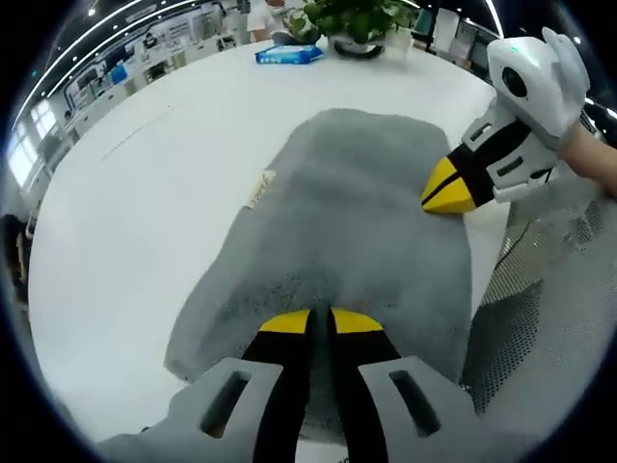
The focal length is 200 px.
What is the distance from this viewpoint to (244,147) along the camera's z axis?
213mm

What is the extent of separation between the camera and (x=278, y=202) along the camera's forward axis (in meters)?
0.16

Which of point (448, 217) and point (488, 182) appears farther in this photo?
point (448, 217)

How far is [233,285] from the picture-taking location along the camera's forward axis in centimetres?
12.2

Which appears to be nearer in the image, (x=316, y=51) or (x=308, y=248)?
(x=308, y=248)

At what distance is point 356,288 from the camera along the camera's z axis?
128 millimetres

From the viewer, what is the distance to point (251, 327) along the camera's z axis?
0.11m

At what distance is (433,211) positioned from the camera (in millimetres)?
158

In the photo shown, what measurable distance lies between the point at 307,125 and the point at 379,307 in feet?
0.66

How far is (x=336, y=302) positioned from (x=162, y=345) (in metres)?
0.14

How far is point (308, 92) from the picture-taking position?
0.973 feet

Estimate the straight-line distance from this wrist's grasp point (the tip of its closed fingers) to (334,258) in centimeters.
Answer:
3.4

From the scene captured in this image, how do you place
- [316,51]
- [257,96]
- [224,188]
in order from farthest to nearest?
[316,51] → [257,96] → [224,188]

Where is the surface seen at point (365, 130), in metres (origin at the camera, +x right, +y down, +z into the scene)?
(0.055, -0.105, 0.208)

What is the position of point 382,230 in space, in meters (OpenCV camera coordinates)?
(0.050, 0.004, 0.151)

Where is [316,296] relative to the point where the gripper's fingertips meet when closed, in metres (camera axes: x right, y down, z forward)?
(0.003, -0.005, 0.000)

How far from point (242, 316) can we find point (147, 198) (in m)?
0.18

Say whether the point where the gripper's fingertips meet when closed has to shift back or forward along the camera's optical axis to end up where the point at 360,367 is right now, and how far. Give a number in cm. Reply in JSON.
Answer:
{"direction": "back", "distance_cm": 6.7}

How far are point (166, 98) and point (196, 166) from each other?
386mm

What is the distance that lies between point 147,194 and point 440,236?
308 mm

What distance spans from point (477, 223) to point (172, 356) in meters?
0.31

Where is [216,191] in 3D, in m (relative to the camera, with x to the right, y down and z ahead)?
(-0.096, -0.032, 0.179)

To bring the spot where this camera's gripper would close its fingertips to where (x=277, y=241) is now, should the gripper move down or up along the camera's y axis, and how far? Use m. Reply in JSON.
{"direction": "up", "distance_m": 0.039}

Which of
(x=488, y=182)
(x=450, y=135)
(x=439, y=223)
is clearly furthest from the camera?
(x=450, y=135)

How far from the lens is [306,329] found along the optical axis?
0.09 metres

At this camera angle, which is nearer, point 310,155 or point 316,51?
point 310,155

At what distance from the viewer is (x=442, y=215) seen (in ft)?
0.54
